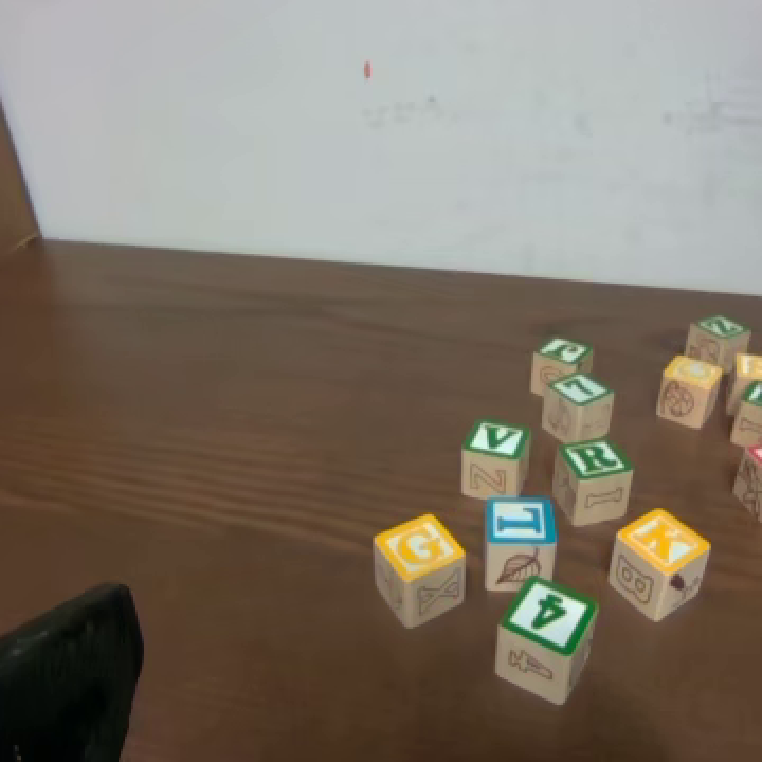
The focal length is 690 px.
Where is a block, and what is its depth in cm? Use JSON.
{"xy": [661, 551], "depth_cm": 29.4}
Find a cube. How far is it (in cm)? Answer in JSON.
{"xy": [545, 636], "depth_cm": 25.6}
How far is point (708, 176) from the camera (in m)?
0.55
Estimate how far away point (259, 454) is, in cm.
39.3
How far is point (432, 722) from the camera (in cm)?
25.7
